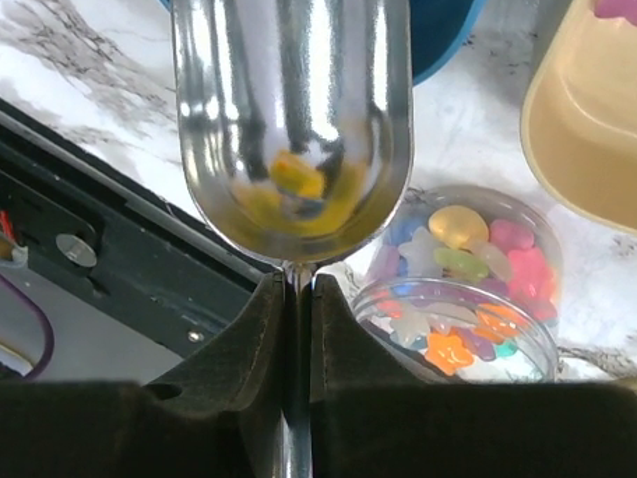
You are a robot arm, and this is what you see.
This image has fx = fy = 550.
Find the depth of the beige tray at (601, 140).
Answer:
181 millimeters
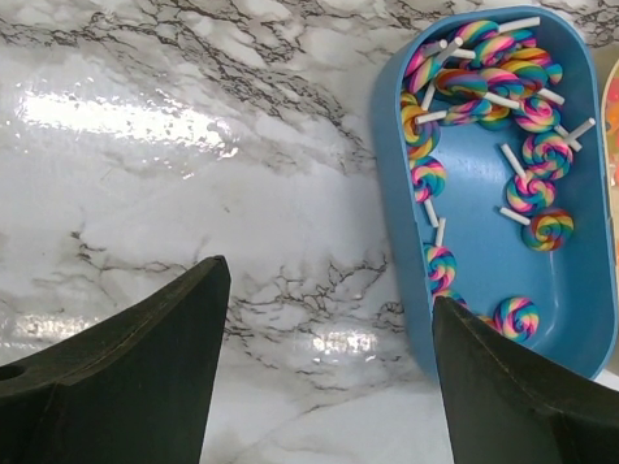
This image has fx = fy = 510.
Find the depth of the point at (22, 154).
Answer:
227 millimeters
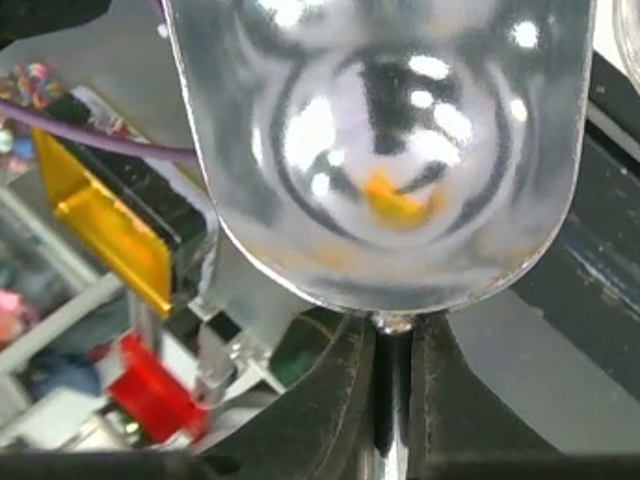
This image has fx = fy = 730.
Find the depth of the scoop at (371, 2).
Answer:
109 millimeters
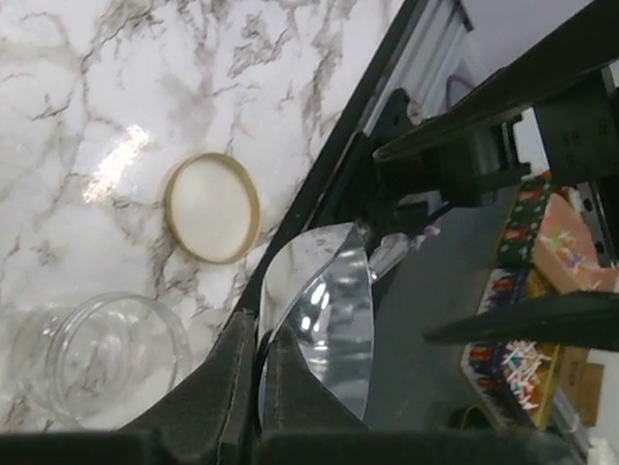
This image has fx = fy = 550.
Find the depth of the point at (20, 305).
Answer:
312 millimeters
